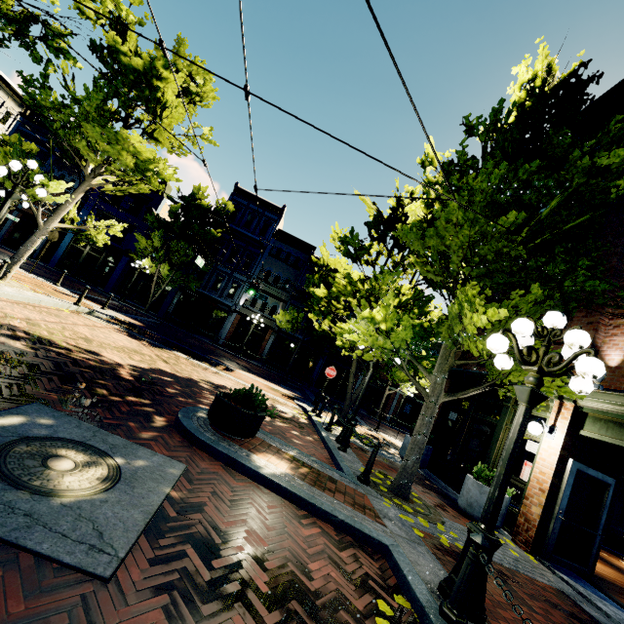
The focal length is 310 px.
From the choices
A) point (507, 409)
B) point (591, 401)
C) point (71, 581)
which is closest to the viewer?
point (71, 581)

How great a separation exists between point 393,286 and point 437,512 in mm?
7280

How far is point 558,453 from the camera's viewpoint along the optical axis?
23.5 feet

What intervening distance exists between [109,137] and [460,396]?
1239 centimetres

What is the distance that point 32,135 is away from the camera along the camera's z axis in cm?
2823

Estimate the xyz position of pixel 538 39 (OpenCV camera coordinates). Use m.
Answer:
(5.07, -6.09, 6.98)

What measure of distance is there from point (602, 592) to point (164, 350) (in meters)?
13.7

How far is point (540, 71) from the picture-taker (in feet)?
23.3

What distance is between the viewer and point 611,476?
692 cm

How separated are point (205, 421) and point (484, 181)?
22.4 feet

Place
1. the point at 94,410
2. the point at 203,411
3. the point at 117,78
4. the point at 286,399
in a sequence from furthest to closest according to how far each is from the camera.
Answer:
1. the point at 286,399
2. the point at 117,78
3. the point at 203,411
4. the point at 94,410

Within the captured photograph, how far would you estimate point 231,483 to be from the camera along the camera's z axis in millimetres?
4250

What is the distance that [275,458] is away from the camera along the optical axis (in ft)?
18.4

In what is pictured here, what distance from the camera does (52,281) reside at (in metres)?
17.8

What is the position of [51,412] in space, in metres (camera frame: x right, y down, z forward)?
(-3.25, 1.26, 3.88)

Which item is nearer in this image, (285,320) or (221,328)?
(285,320)

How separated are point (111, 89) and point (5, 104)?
3266cm

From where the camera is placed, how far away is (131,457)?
3713 millimetres

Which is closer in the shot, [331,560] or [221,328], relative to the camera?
[331,560]

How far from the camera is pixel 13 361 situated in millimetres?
4914

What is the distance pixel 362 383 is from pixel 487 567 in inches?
382

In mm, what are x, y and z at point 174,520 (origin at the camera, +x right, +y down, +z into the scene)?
(-1336, 2016, 3021)

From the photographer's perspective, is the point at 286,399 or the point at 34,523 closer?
the point at 34,523
